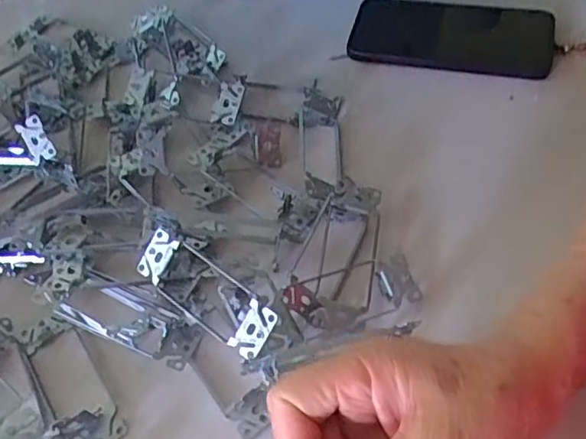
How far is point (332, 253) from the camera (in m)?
0.40
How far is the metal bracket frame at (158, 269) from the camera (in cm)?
38.7
